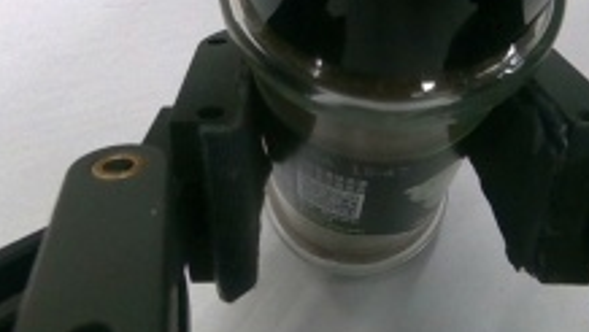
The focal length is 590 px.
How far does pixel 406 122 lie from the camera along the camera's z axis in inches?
2.40

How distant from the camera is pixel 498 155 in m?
0.07

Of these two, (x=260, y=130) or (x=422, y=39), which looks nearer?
(x=422, y=39)

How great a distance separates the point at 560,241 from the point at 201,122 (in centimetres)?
4.2

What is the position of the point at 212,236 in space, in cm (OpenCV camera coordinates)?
(-0.9, 0.8, 6.8)

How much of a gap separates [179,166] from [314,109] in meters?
0.02

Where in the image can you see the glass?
(368,63)

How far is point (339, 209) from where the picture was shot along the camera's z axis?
89mm

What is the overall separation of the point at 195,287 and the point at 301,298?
0.077 ft

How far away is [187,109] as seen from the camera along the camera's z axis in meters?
0.07

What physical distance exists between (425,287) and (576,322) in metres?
0.03

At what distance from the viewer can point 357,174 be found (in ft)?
0.25

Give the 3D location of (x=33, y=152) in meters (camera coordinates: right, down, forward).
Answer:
(-0.064, -0.004, 0.148)

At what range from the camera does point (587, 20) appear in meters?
0.16

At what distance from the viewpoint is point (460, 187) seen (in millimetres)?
139

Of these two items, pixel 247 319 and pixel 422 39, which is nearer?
pixel 422 39

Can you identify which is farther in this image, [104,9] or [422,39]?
[104,9]

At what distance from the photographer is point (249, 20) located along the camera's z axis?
0.199ft
